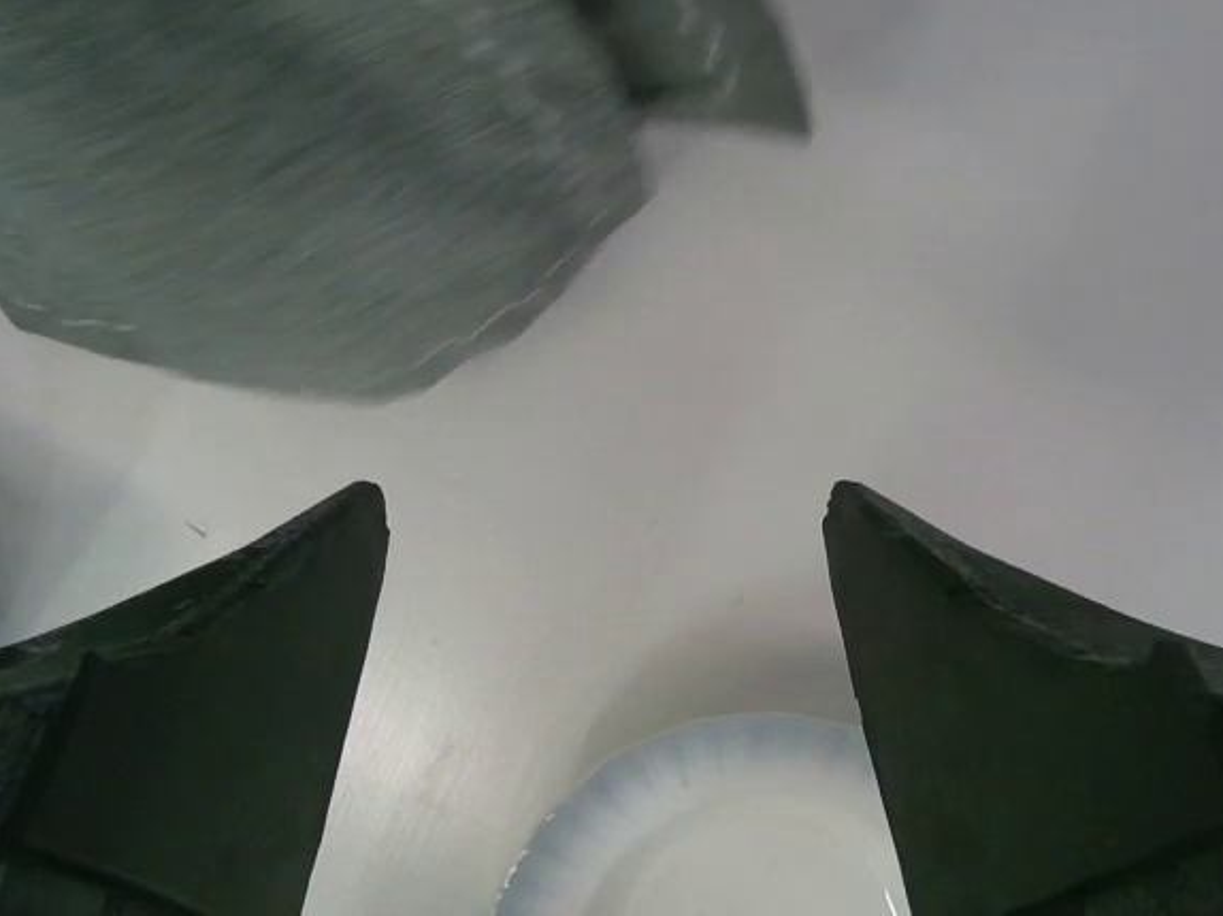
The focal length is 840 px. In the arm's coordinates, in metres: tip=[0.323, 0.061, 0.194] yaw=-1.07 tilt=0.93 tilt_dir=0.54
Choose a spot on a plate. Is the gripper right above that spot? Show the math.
Plate: pixel (746, 814)
Going straight down, the gripper lands at: (627, 463)
Error right in the picture ≈ 0.045 m
Error up in the picture ≈ -0.132 m
Picture right, in the arm's axes = (cos(yaw), sin(yaw)) = (cos(-1.07), sin(-1.07)) = (0.480, -0.877)
Picture up, in the arm's axes = (-sin(yaw), cos(yaw)) = (0.877, 0.480)
Move = error right * picture right + error up * picture up = 0.045 * (0.480, -0.877) + (-0.132) * (0.877, 0.480) = (-0.094, -0.103) m
Target = tip + move = (0.323, 0.061) + (-0.094, -0.103) = (0.229, -0.042) m
Length of the move = sqrt((-0.094)^2 + (-0.103)^2) = 0.139 m
Lined up (within 0.02 m)? 0.139 >= 0.02, so no
